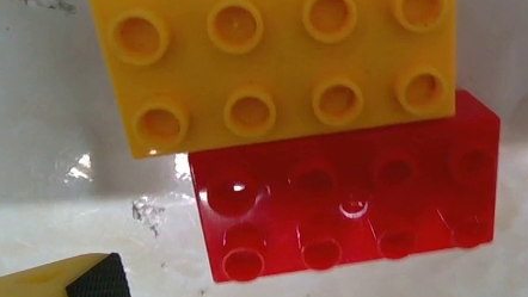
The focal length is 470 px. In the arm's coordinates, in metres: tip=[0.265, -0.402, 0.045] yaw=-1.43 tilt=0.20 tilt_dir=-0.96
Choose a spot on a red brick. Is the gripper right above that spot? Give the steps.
Red brick: at (350, 200)
Going straight down, the gripper lands at: (333, 257)
Gap right in the picture ≈ 0.004 m
Gap up in the picture ≈ 0.013 m
Picture right, in the arm's axes = (cos(yaw), sin(yaw)) = (cos(-1.43), sin(-1.43)) = (0.140, -0.990)
Picture up, in the arm's axes = (-sin(yaw), cos(yaw)) = (0.990, 0.140)
Move = gap right · picture right + gap up · picture up = 0.004 · (0.140, -0.990) + 0.013 · (0.990, 0.140) = (0.013, -0.002) m
New position = tip + move = (0.265, -0.402) + (0.013, -0.002) = (0.278, -0.404) m
Distance to move = √(0.013² + (-0.002)²) = 0.013 m
Lined up (within 0.02 m)? 0.013 < 0.02, so yes
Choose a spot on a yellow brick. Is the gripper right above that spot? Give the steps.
Yellow brick: at (283, 63)
Going straight down, the gripper lands at: (333, 257)
Gap right in the picture ≈ -0.009 m
Gap up in the picture ≈ 0.043 m
Picture right, in the arm's axes = (cos(yaw), sin(yaw)) = (cos(-1.43), sin(-1.43)) = (0.140, -0.990)
Picture up, in the arm's axes = (-sin(yaw), cos(yaw)) = (0.990, 0.140)
Move = gap right · picture right + gap up · picture up = -0.009 · (0.140, -0.990) + 0.043 · (0.990, 0.140) = (0.041, 0.015) m
New position = tip + move = (0.265, -0.402) + (0.041, 0.015) = (0.306, -0.387) m
Distance to move = √(0.041² + 0.015²) = 0.044 m
Lined up (within 0.02 m)? 0.044 ≥ 0.02, so no
